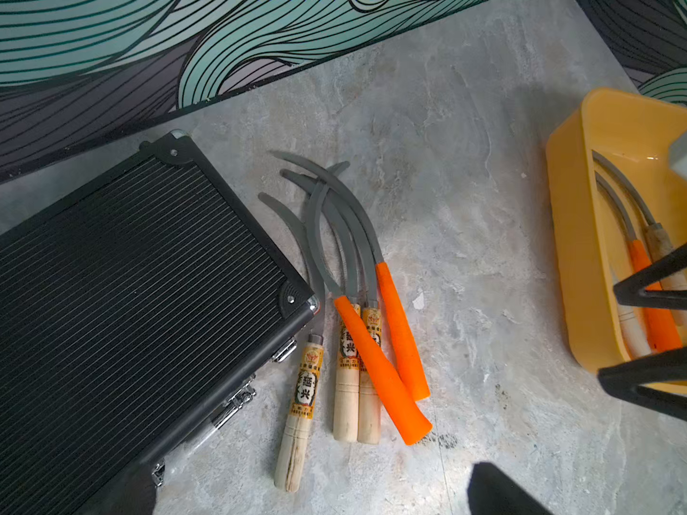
- If this image were spun half a turn, would the gripper appear left of the orange-handled sickle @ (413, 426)?
= no
- For 'the gripper does not have the orange-handled sickle on its ___ side' to be inaccurate in the camera view, which word goes in the blank, right or left?
= right
